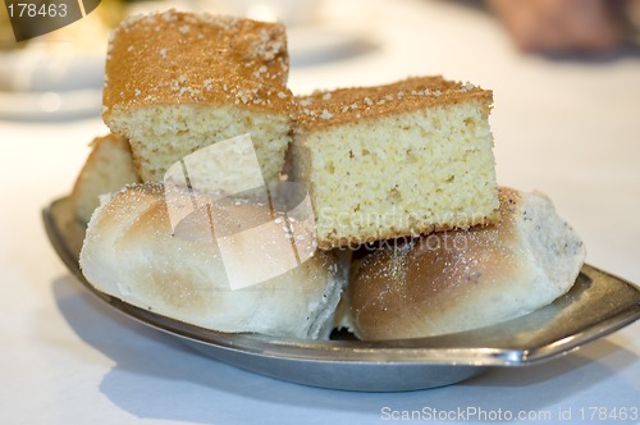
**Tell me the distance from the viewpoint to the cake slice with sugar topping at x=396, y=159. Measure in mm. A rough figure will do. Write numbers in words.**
four hundred fifteen millimetres

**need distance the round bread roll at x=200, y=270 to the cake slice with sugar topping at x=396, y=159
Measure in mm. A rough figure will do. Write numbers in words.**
seventy-six millimetres

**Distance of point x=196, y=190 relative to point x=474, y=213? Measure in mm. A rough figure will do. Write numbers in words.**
ninety-eight millimetres

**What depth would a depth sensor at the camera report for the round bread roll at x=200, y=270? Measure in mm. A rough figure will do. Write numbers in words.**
three hundred ninety-seven millimetres

